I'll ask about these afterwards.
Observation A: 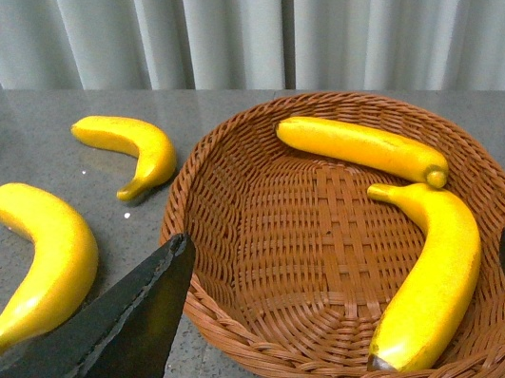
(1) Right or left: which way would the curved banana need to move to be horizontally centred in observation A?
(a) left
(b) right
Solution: b
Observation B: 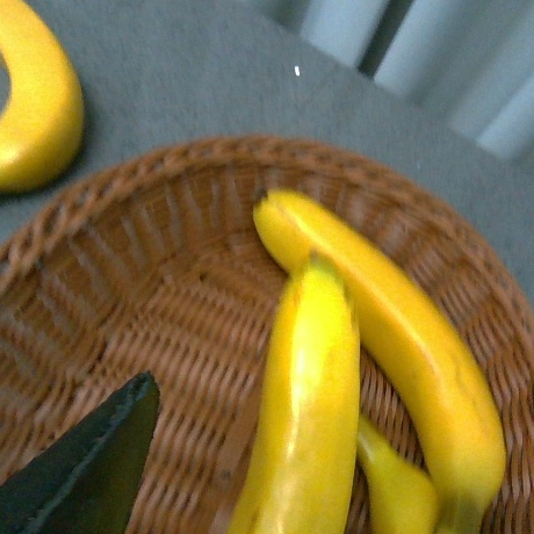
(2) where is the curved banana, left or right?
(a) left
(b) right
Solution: b
